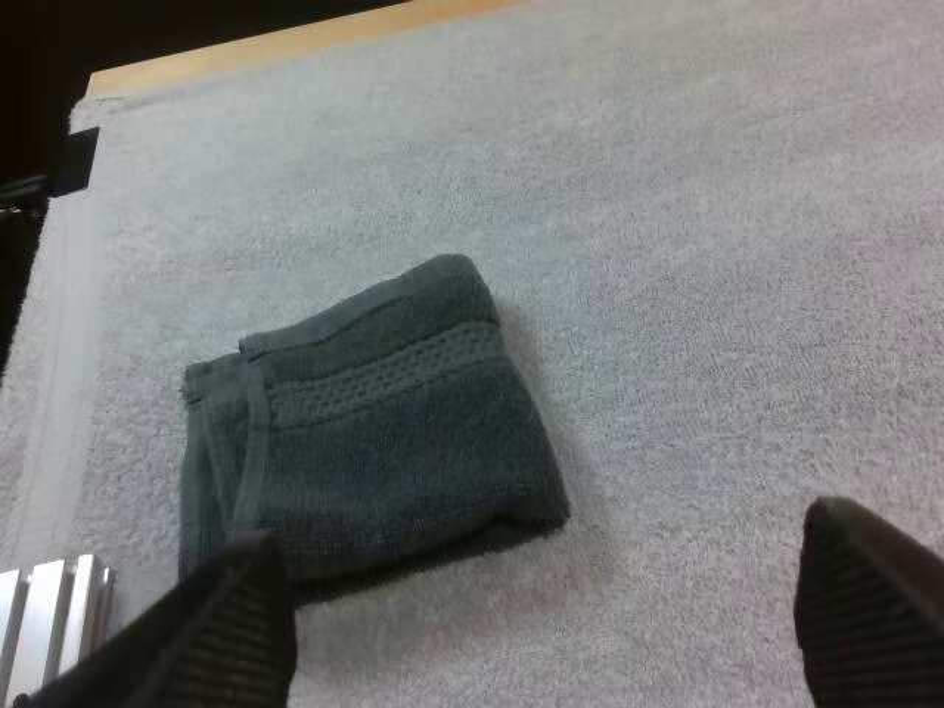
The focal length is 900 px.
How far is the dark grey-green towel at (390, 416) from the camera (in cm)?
34.7
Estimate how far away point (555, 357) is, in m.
0.390
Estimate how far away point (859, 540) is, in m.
0.085
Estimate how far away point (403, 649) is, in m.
0.315
